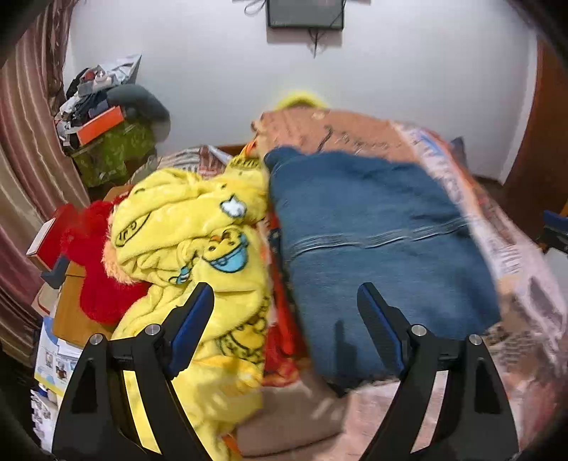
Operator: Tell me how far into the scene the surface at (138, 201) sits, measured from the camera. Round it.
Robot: ~31 centimeters
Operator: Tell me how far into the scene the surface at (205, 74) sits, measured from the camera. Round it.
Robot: ~99 centimeters
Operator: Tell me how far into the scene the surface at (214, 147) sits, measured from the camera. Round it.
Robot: ~74 centimeters
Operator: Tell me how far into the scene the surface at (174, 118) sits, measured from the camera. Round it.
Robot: ~118 centimeters
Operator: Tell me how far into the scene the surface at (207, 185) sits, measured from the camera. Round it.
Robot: ~38 centimeters
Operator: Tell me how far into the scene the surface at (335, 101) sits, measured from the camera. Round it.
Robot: ~113 centimeters
